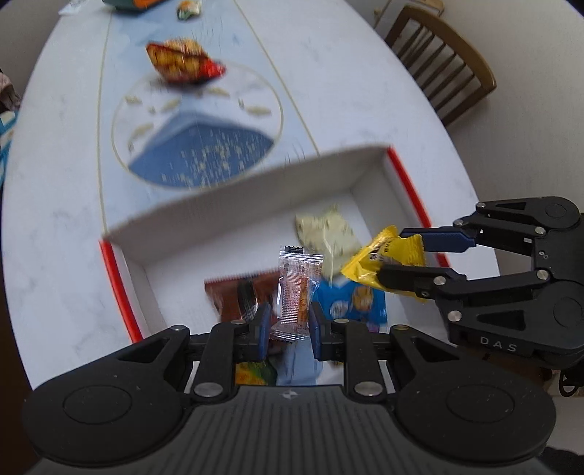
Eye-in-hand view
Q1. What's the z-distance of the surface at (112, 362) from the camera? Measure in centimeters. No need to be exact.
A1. 6 centimeters

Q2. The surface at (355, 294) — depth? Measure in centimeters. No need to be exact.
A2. 27 centimeters

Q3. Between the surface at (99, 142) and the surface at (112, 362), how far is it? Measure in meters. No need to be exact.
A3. 0.36 meters

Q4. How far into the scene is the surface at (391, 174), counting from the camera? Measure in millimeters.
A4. 264 millimeters

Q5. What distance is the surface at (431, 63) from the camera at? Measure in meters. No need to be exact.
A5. 0.81 meters

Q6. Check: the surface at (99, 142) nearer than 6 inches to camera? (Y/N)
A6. N

